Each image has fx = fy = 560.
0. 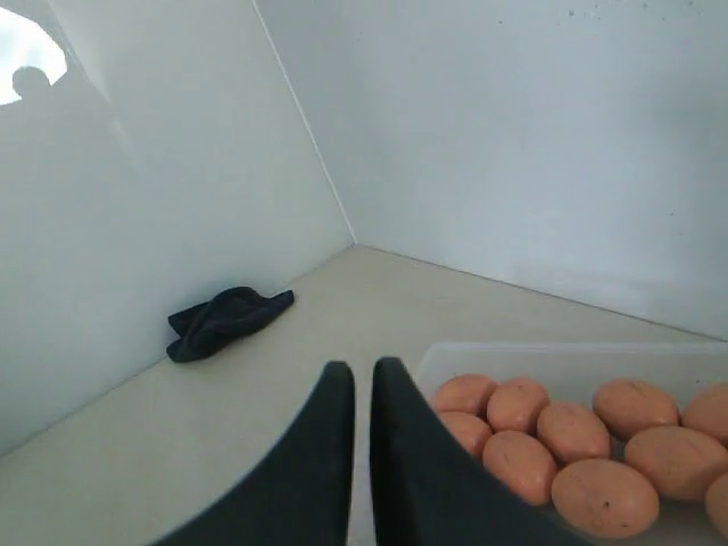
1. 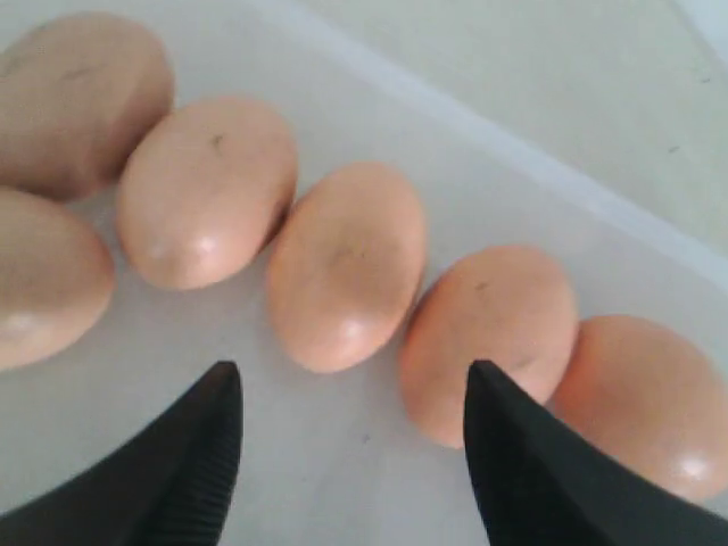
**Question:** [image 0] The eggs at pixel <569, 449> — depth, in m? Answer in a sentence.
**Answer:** The eggs at pixel <569, 449> lies at roughly 0.363 meters from the camera.

